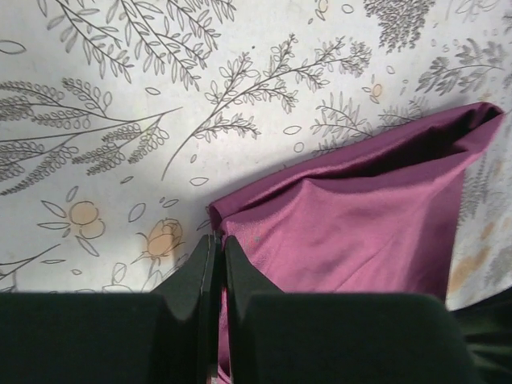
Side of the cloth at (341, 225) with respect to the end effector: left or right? Confirmed: right.
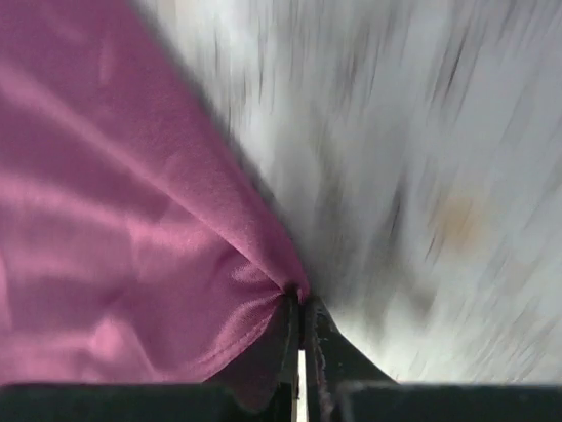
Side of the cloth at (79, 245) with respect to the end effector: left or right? Confirmed: left.
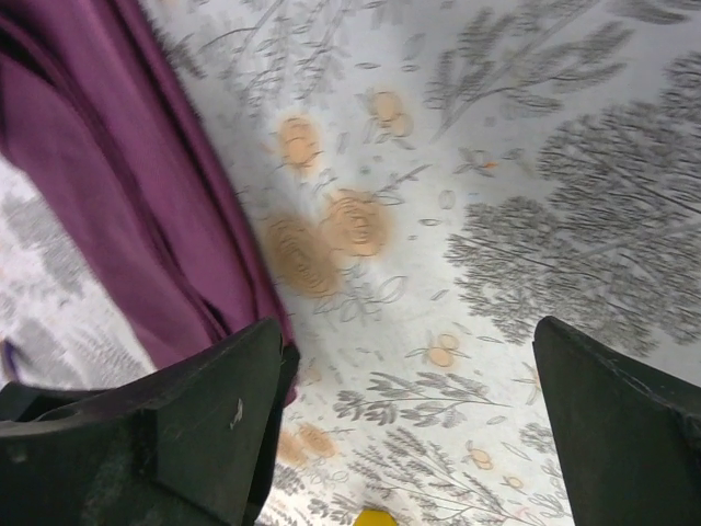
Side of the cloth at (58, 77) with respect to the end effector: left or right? Confirmed: left.
